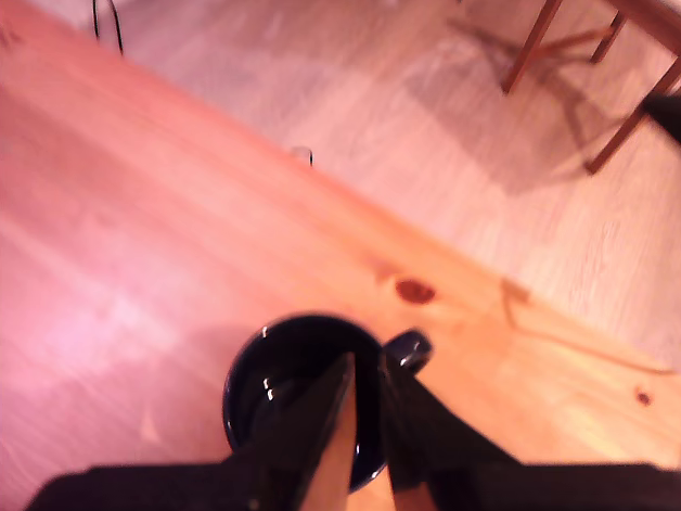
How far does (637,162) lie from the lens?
151.9 cm

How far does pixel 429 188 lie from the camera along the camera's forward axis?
1.38m

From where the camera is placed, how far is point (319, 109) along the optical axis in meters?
1.47

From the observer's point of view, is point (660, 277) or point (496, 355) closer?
point (496, 355)

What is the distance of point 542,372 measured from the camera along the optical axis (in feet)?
1.11

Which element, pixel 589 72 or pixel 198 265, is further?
pixel 589 72

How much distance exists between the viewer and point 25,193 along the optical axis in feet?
1.16

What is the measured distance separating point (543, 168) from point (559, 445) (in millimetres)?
1294

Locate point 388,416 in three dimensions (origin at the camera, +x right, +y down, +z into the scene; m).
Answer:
(0.010, 0.033, 0.101)

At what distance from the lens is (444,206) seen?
4.425 ft

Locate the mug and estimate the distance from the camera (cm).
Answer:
[280,380], 28.6 cm

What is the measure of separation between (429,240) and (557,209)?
1.16 metres

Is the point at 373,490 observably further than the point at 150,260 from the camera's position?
No

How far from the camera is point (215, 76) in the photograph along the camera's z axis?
1483 mm

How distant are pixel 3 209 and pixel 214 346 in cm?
18.1

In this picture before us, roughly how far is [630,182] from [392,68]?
0.81 m

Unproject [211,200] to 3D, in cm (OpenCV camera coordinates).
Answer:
(-9.7, -4.2, 37.1)

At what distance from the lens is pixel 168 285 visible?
334mm
